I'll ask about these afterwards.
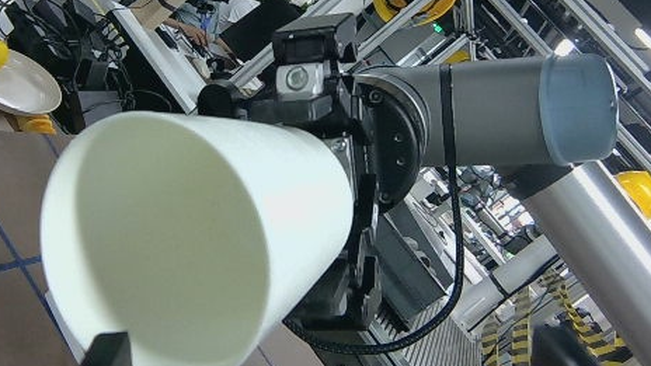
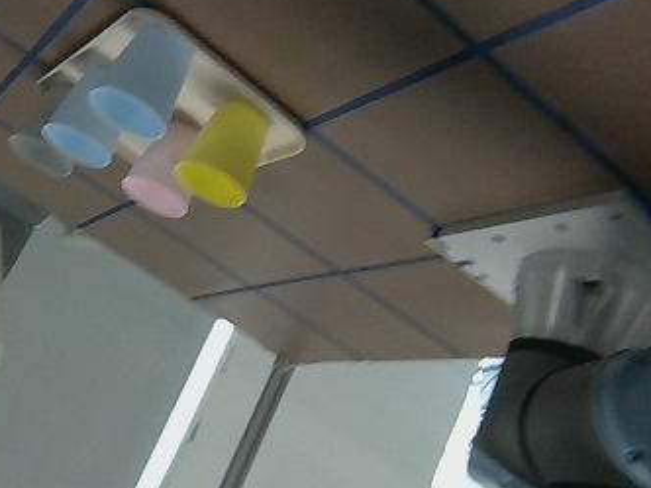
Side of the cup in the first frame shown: left.
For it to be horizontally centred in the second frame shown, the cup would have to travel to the right.
